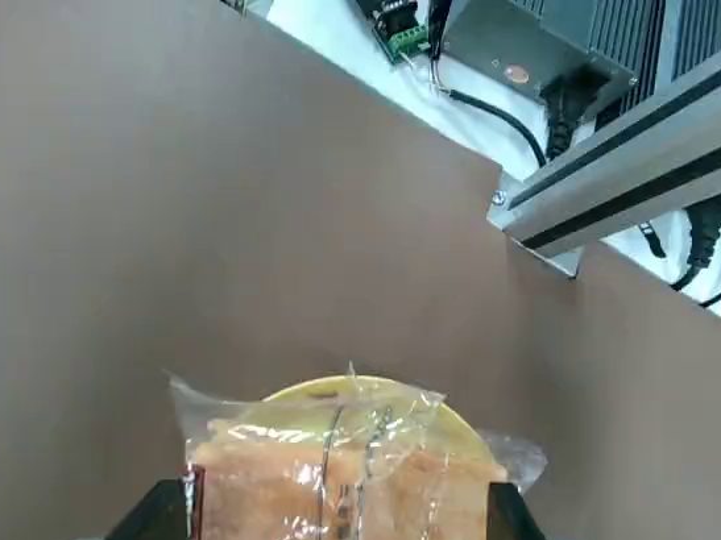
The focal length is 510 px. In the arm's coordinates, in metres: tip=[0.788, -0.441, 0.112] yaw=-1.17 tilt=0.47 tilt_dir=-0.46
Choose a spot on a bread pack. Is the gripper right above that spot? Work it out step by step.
Bread pack: pixel (338, 494)
Where the gripper would land: (319, 479)
Error right in the picture ≈ 0.007 m
Error up in the picture ≈ -0.006 m
Picture right, in the arm's axes = (cos(yaw), sin(yaw)) = (cos(-1.17), sin(-1.17)) = (0.390, -0.921)
Picture up, in the arm's axes = (-sin(yaw), cos(yaw)) = (0.921, 0.390)
Move = error right · picture right + error up · picture up = 0.007 · (0.390, -0.921) + (-0.006) · (0.921, 0.390) = (-0.003, -0.009) m
New position = tip + move = (0.788, -0.441) + (-0.003, -0.009) = (0.785, -0.450) m
Length of the move = √((-0.003)² + (-0.009)²) = 0.009 m
Lined up (within 0.02 m)? 0.009 < 0.02, so yes
